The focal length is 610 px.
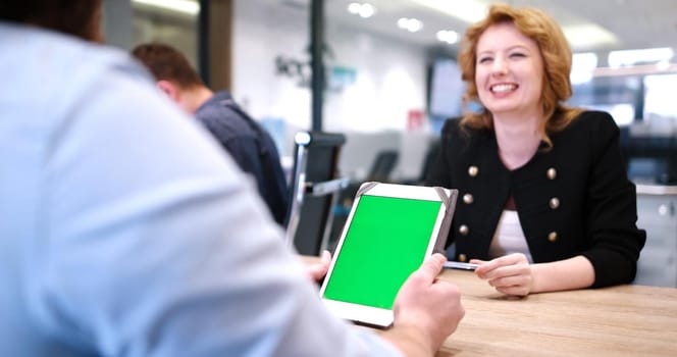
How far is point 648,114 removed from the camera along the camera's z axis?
359cm

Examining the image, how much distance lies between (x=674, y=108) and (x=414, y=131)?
1.96 m

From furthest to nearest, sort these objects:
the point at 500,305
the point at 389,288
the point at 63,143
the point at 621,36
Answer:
the point at 621,36, the point at 500,305, the point at 389,288, the point at 63,143

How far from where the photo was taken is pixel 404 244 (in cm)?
102

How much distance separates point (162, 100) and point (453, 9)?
178 inches

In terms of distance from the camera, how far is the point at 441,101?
4.75 metres

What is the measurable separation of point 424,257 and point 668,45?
3.39 m

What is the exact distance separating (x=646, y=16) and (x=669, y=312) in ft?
10.6

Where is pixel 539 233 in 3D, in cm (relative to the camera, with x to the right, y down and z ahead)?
(51, 14, 156)

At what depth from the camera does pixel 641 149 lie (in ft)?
11.3

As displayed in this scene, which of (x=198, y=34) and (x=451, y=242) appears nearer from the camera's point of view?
(x=451, y=242)

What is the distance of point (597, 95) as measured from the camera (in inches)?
150

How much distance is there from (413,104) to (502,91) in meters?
3.36

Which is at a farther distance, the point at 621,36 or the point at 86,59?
the point at 621,36

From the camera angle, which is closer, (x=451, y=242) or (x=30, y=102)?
(x=30, y=102)

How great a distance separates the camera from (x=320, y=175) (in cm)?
228

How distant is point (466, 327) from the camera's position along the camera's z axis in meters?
1.01

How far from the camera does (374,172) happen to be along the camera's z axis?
509cm

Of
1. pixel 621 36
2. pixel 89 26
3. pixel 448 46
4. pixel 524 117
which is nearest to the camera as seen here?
pixel 89 26

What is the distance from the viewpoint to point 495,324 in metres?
1.03

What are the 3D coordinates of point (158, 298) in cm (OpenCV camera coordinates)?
(-11, 7, 38)

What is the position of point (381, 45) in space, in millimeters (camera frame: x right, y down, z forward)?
(377, -1157, 5348)

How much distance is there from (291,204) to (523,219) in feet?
2.07
